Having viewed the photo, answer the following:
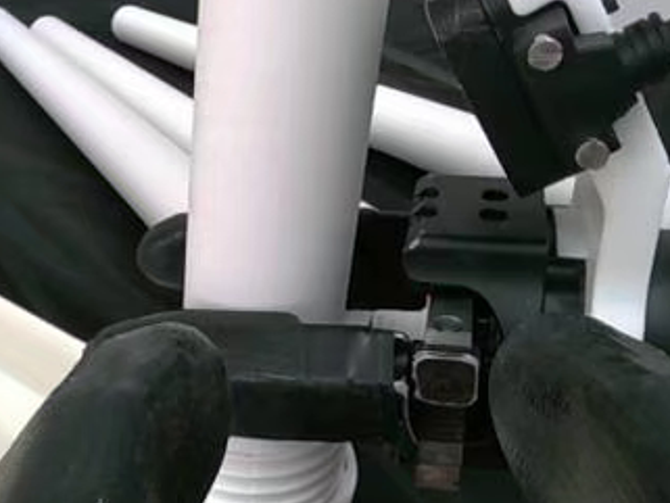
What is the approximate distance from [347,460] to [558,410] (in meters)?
0.129

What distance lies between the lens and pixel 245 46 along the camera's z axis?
162 millimetres

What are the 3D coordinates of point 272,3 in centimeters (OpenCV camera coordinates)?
(-1.2, -4.6, 15.8)

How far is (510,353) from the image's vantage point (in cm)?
10.3

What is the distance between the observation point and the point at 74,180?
1.229 ft

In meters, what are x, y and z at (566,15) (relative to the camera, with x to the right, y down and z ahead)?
(0.040, -0.041, 0.151)

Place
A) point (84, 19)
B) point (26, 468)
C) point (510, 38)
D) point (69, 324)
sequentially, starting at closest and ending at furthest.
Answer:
point (26, 468) → point (510, 38) → point (69, 324) → point (84, 19)

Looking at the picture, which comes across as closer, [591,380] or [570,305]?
[591,380]

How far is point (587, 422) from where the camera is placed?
7.8cm

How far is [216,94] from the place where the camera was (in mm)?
168

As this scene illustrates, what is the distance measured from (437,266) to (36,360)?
12.0 cm

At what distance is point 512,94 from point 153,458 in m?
0.110

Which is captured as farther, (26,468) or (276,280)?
(276,280)

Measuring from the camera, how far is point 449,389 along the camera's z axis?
0.157 metres

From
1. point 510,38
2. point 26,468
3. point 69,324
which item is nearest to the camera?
point 26,468

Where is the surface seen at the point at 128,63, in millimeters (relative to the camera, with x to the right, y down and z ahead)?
(-115, -104, 473)

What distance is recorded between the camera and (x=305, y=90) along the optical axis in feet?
0.532

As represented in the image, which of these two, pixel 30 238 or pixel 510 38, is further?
pixel 30 238

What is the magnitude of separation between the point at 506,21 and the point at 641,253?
0.051m

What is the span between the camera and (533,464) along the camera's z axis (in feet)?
0.294

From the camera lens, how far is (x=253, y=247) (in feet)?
0.566

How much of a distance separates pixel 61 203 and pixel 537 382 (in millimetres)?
301
